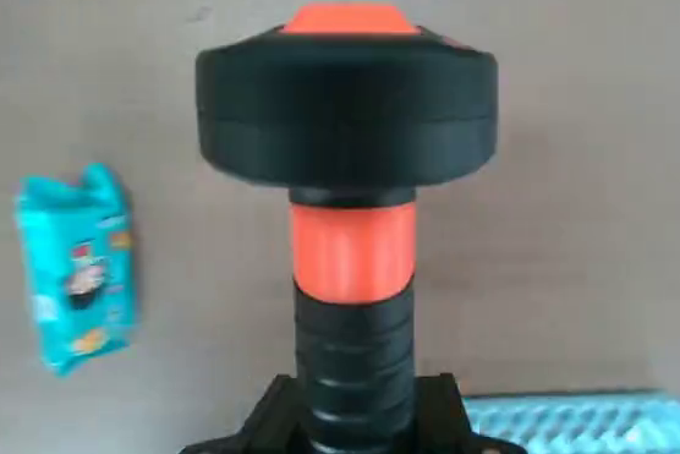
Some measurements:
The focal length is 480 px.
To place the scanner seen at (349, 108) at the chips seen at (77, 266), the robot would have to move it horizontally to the left in the image.
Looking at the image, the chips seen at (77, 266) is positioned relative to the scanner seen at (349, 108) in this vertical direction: down.
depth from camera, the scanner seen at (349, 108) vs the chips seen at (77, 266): closer
